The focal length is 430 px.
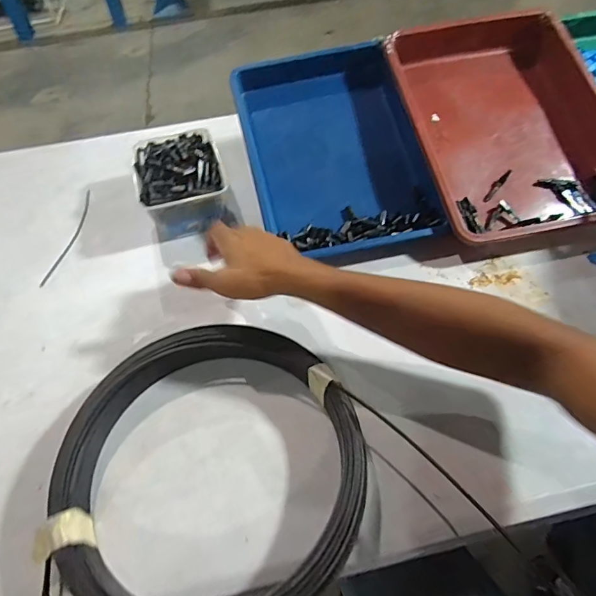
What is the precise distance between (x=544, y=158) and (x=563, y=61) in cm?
15.4

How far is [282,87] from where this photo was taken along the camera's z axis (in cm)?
65.3

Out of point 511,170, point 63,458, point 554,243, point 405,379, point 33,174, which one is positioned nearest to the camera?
point 63,458

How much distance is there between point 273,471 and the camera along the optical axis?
39.5cm

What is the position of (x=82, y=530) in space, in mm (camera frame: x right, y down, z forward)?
(-177, 189, 350)

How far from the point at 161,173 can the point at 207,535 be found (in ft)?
1.45

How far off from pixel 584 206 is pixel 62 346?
27.09 inches

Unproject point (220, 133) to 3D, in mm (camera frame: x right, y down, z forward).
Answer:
(-133, -280, 716)

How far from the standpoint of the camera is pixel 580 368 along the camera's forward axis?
0.32 metres

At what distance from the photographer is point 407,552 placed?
35.9 centimetres

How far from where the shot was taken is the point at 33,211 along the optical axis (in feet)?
2.14

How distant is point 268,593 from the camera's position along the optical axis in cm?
30.2

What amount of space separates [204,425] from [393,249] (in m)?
0.34

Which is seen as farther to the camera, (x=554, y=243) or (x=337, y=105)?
(x=337, y=105)

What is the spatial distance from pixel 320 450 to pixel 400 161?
42.3cm

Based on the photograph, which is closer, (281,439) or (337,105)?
(281,439)

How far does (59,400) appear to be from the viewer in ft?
1.47

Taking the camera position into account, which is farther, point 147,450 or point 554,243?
point 554,243

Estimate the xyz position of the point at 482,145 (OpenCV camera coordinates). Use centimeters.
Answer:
(26.2, -21.8, 62.2)

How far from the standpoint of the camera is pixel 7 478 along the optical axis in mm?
403

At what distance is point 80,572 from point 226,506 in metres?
0.12

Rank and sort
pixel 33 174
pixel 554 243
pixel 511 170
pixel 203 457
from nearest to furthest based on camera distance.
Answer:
pixel 203 457
pixel 554 243
pixel 511 170
pixel 33 174

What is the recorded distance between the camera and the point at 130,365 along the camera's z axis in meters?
0.41
